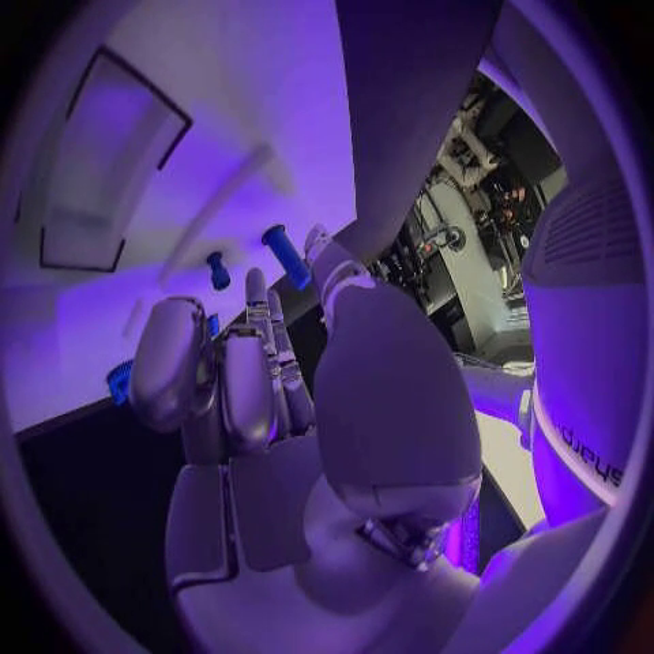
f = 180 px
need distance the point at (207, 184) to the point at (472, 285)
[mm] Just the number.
3248
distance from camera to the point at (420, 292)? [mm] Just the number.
560
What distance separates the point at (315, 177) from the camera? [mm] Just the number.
121
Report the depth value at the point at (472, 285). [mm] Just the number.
2252
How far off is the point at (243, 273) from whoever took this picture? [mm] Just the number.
168
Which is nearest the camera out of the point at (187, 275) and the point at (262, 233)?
point at (187, 275)
